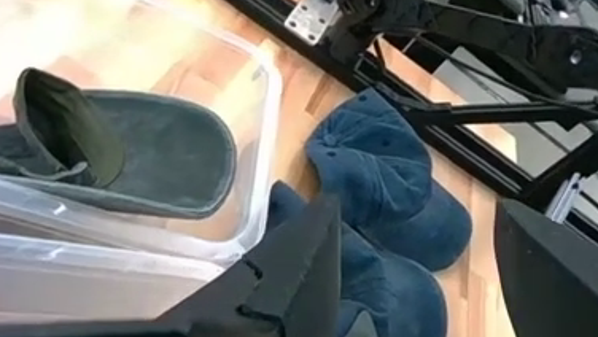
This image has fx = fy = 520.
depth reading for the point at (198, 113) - 380 mm
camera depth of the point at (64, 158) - 384 mm
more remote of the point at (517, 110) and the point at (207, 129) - the point at (517, 110)
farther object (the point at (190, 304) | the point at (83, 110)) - the point at (83, 110)
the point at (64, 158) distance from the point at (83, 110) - 36 mm
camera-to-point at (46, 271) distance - 274 mm
